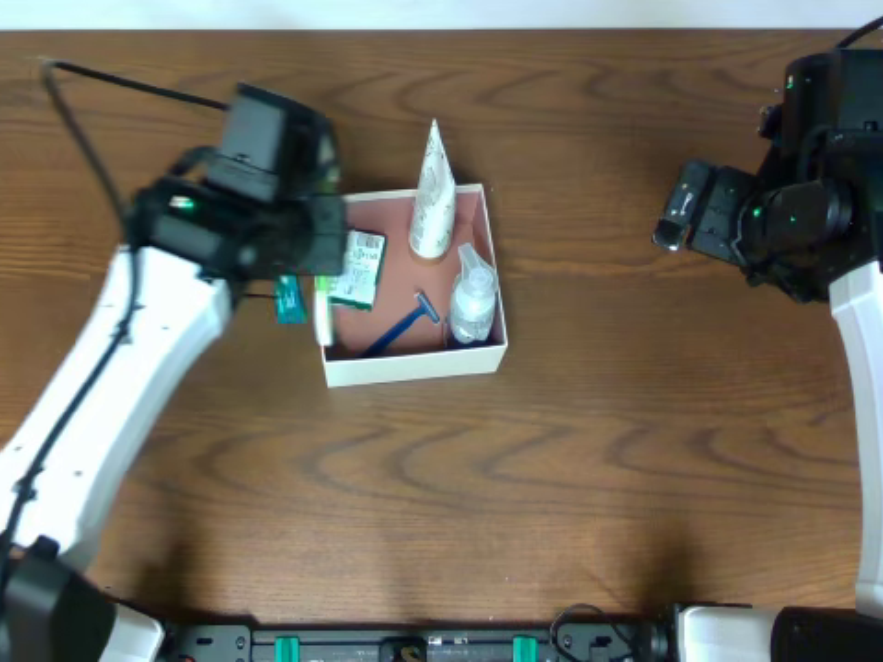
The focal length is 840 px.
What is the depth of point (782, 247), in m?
0.543
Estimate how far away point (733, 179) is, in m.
0.614
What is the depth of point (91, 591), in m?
0.437
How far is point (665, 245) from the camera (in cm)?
64.5
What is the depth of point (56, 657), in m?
0.425
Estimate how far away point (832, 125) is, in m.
0.497
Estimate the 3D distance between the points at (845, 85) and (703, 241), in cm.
15.3
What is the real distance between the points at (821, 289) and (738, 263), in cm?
6.2
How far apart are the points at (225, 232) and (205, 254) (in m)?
0.019
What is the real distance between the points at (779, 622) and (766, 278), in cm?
25.5
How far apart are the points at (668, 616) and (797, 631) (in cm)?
25.4
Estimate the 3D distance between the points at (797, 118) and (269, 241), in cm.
33.8
